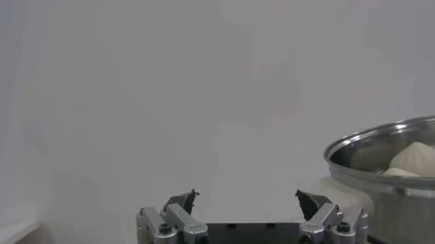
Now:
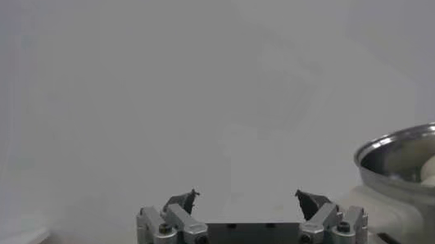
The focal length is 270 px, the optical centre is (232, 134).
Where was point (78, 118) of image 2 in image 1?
[68, 113]
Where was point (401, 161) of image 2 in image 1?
[369, 157]
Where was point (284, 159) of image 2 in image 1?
[268, 155]
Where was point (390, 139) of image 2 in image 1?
[360, 136]
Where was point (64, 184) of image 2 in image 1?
[53, 177]
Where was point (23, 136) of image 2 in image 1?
[13, 129]
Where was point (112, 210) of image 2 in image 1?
[101, 202]
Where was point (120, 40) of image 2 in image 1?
[110, 38]
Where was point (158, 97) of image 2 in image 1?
[146, 94]
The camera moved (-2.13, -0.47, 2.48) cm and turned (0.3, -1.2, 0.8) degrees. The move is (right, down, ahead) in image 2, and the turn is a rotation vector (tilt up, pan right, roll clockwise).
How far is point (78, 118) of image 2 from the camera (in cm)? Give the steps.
In image 1: (68, 113)
Lens distortion: small
Without the rotation = (68, 113) rotated by (-0.3, 1.2, -0.8) degrees = (75, 117)
Shift in x = 75 − 78 = -3 px, too small to triangulate
Estimated depth ≈ 59.2 cm
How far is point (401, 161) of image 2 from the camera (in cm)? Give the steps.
In image 1: (369, 157)
Lens distortion: small
Without the rotation = (369, 157) rotated by (-0.3, 1.2, -0.8) degrees = (377, 157)
Shift in x = 377 − 401 = -24 px
Pixels from centre = 377 − 232 = 145 px
Depth = (focal length × move right − pixels from centre × move ahead) ÷ shift = (270 × (-2.13) − 145 × 2.48) ÷ (-24) = (-575.1 − 359.6) ÷ (-24) = -934.7 ÷ (-24) = 38.9 cm
